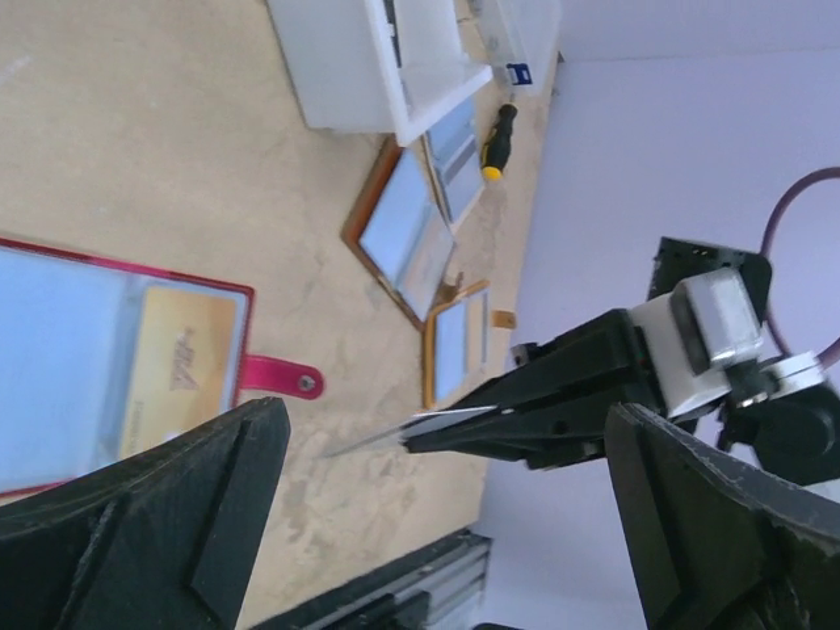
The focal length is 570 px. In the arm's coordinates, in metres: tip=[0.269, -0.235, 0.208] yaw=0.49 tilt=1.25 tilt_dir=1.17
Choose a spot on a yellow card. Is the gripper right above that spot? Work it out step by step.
Yellow card: pixel (185, 335)
Going straight down, the gripper lands at: (13, 338)
Offset right in the image ≈ 0.075 m
Offset up in the image ≈ -0.015 m
Image right, in the arm's axes = (cos(yaw), sin(yaw)) = (cos(0.49), sin(0.49)) = (0.882, 0.471)
Image up, in the arm's axes = (-sin(yaw), cos(yaw)) = (-0.471, 0.882)
Move = offset right * image right + offset up * image up = 0.075 * (0.882, 0.471) + (-0.015) * (-0.471, 0.882) = (0.073, 0.022) m
New position = tip + move = (0.269, -0.235) + (0.073, 0.022) = (0.342, -0.213) m
Distance to move = sqrt(0.073^2 + 0.022^2) = 0.076 m
Lined up (within 0.02 m)? 0.076 >= 0.02, so no
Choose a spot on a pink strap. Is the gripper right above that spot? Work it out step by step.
Pink strap: pixel (271, 374)
Going straight down, the gripper lands at: (13, 338)
Offset right in the image ≈ 0.135 m
Offset up in the image ≈ -0.053 m
Image right, in the arm's axes = (cos(yaw), sin(yaw)) = (cos(0.49), sin(0.49)) = (0.882, 0.471)
Image up, in the arm's axes = (-sin(yaw), cos(yaw)) = (-0.471, 0.882)
Move = offset right * image right + offset up * image up = 0.135 * (0.882, 0.471) + (-0.053) * (-0.471, 0.882) = (0.144, 0.017) m
New position = tip + move = (0.269, -0.235) + (0.144, 0.017) = (0.413, -0.218) m
Distance to move = sqrt(0.144^2 + 0.017^2) = 0.145 m
Lined up (within 0.02 m)? 0.145 >= 0.02, so no
